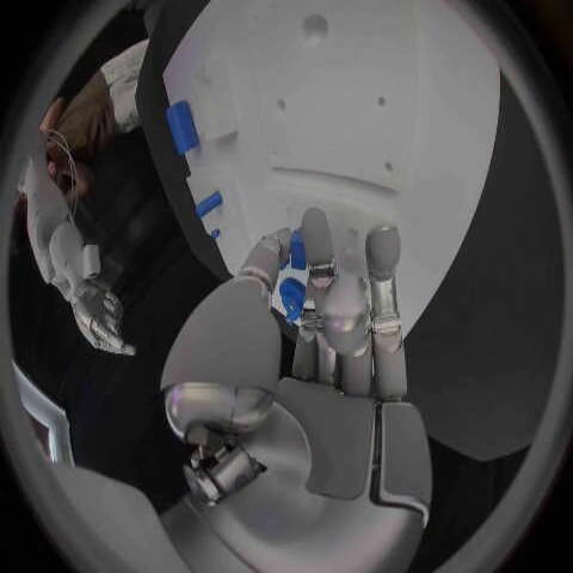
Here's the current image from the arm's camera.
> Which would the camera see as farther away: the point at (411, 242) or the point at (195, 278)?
the point at (195, 278)
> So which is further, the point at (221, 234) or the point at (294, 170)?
the point at (221, 234)
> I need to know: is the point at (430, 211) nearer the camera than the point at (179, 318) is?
yes
